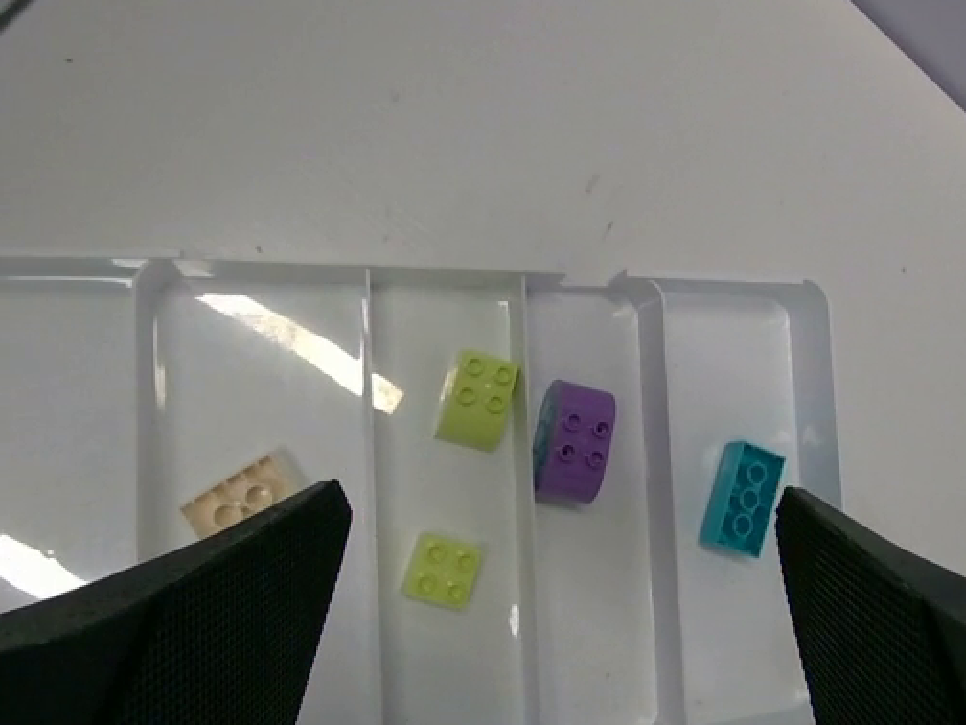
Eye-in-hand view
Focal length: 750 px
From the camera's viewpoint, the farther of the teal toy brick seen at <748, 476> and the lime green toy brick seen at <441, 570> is the teal toy brick.
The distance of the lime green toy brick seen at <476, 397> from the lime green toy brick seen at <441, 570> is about 0.091 m.
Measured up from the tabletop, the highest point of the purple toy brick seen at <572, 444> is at 0.047 m.
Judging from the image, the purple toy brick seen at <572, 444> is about 0.061 m long.
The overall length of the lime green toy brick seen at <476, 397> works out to 0.049 m.
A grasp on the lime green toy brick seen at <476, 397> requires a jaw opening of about 0.035 m.
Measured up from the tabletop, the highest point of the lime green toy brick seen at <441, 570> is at 0.028 m.
